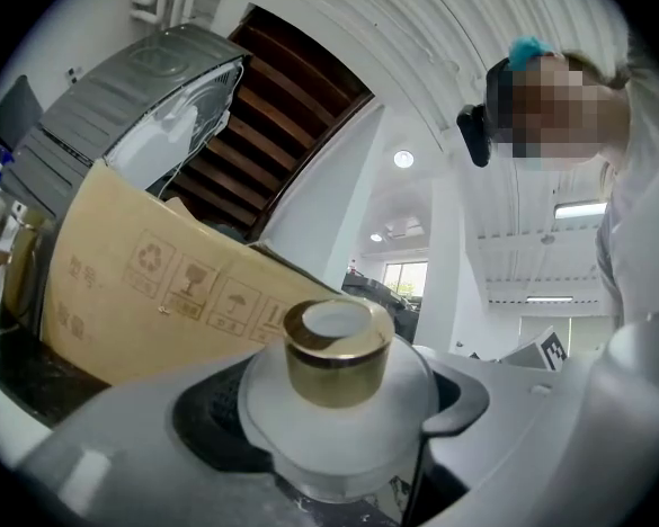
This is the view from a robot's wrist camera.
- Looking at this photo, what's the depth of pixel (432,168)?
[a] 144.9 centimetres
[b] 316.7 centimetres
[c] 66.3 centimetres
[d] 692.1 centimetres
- [a] 144.9 centimetres
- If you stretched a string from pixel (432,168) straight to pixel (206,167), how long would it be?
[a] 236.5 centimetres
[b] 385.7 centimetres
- [a] 236.5 centimetres
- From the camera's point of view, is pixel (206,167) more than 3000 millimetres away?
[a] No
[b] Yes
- [a] No
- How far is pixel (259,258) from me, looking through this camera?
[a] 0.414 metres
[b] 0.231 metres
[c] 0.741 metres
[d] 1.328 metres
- [b] 0.231 metres
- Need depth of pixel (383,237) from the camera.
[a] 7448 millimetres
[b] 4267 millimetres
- [b] 4267 millimetres
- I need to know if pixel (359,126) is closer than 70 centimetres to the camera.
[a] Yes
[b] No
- [b] No
